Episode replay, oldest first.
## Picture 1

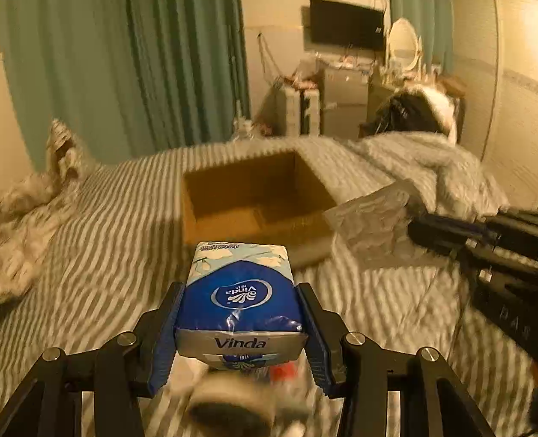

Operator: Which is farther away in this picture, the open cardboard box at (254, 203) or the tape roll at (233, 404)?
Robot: the open cardboard box
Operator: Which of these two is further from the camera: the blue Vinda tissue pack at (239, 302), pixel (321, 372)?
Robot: the blue Vinda tissue pack at (239, 302)
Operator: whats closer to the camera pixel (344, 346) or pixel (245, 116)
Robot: pixel (344, 346)
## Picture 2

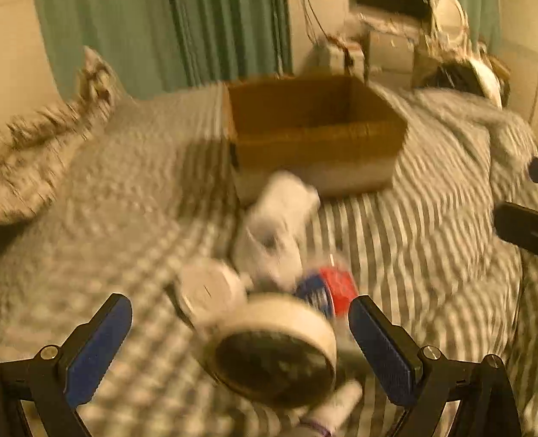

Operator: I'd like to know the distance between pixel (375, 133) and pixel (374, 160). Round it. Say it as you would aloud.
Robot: four centimetres
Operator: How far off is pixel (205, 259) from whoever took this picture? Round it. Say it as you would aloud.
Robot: twenty-five centimetres
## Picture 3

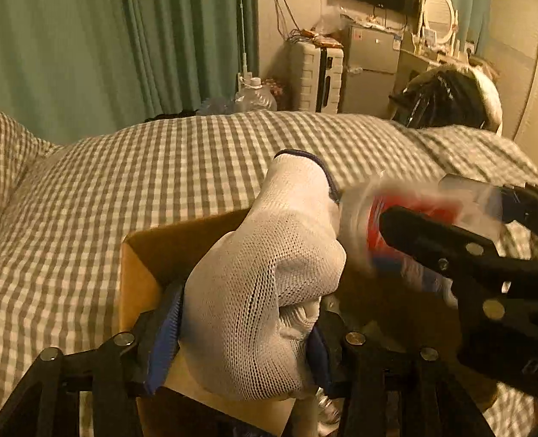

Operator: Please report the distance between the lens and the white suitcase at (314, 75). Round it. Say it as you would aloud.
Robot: one hundred forty-five centimetres
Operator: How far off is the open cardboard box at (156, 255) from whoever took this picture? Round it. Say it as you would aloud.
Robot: seventeen centimetres
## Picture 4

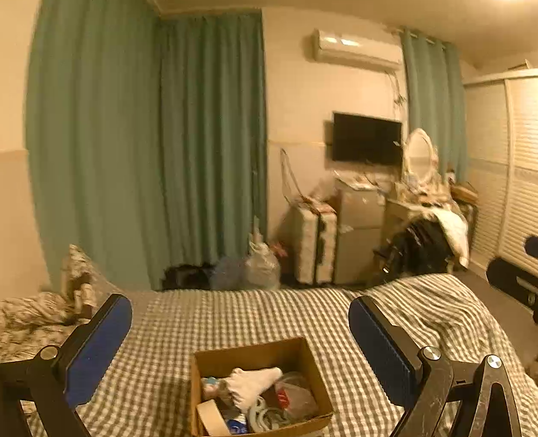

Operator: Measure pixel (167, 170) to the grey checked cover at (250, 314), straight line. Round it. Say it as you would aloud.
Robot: one hundred eighty-two centimetres
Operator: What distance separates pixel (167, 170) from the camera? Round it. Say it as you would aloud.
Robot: two hundred sixteen centimetres
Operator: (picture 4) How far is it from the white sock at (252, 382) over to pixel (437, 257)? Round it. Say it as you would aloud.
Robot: one hundred thirty centimetres
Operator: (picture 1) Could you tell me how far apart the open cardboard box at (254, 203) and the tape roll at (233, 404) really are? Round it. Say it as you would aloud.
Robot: thirty-nine centimetres
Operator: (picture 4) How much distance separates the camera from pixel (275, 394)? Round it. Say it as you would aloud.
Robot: forty-three centimetres
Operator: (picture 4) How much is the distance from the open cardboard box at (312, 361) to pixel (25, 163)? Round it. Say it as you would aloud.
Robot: ninety-three centimetres
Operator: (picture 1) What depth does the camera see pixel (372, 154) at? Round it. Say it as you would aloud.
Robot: seventy centimetres
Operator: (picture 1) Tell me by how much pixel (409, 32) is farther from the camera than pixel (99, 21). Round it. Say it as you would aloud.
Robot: seventy-eight centimetres
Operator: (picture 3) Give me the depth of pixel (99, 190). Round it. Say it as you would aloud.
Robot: thirty-three centimetres
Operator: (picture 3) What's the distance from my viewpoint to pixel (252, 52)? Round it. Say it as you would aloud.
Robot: one hundred sixty-nine centimetres
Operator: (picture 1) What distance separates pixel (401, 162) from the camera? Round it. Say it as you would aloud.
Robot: sixty-six centimetres
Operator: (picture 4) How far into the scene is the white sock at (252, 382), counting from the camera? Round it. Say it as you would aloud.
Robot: forty-one centimetres
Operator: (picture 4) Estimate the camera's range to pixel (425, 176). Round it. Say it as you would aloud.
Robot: two hundred twenty-nine centimetres
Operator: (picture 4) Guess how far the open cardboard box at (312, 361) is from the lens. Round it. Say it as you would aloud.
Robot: forty-three centimetres
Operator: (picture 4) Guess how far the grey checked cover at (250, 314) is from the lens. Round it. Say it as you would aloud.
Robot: sixty-nine centimetres
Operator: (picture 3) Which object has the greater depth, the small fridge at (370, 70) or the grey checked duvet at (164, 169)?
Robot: the small fridge
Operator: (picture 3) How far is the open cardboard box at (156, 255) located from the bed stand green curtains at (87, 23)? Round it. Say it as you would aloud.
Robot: one hundred forty-one centimetres
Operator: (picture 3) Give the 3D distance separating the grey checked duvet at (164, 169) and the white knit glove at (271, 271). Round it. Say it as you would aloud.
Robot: thirty-three centimetres
